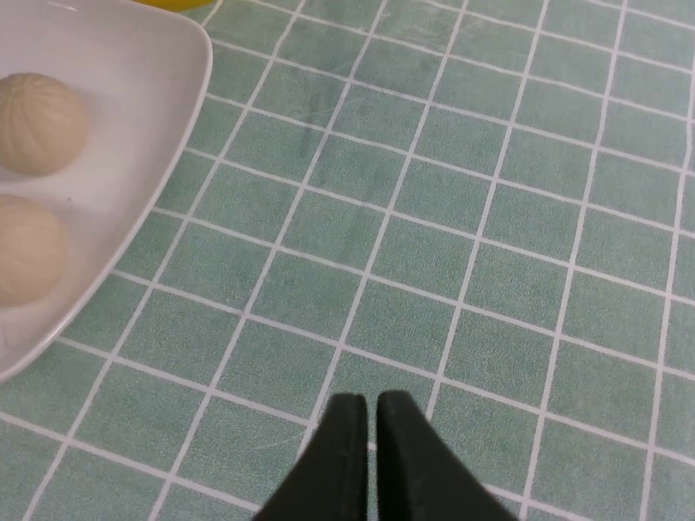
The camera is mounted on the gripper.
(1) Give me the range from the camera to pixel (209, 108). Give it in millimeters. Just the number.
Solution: 386
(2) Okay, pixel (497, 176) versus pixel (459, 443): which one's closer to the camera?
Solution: pixel (459, 443)
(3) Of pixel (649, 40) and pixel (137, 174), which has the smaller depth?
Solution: pixel (137, 174)
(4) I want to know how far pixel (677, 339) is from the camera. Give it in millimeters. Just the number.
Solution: 321
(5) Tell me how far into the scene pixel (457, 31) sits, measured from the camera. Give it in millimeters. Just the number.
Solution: 422
